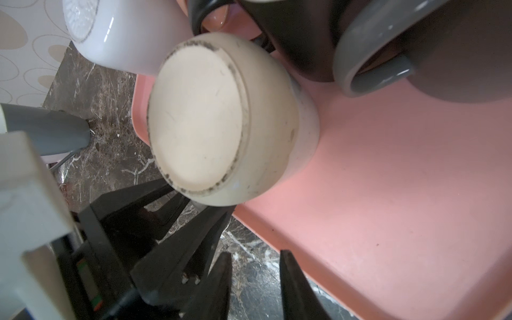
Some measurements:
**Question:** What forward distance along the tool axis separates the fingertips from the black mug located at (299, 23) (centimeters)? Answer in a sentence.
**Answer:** For the fingertips to be even with the black mug located at (299, 23), the arm must advance 2.4cm.

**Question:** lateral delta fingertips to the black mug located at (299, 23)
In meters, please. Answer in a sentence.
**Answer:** The lateral move that lines the hand up with the black mug located at (299, 23) is 0.019m right.

